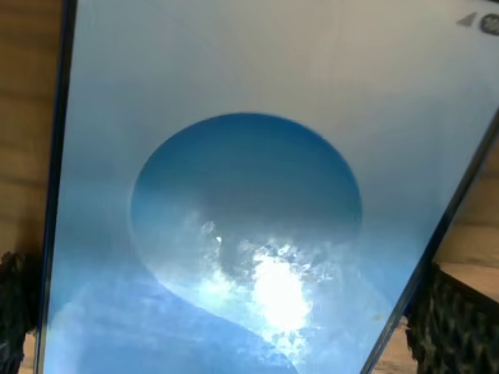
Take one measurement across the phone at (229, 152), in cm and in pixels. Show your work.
Physical size ≈ 8.3 cm
Edges: (54, 137), (475, 173)
Apparent size = sqrt((475 - 54)^2 + (173 - 137)^2) = 423 px
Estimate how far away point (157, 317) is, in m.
0.090
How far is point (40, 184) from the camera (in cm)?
8.6
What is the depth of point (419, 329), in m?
0.091
